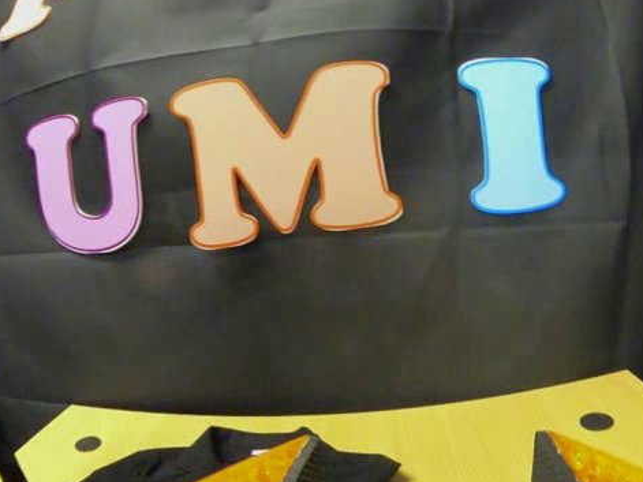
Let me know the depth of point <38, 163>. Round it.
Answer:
I'd say 75 cm.
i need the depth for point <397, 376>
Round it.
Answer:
Close to 73 cm.
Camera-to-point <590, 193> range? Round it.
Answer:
Looks like 68 cm.
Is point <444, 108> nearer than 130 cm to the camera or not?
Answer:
Yes.
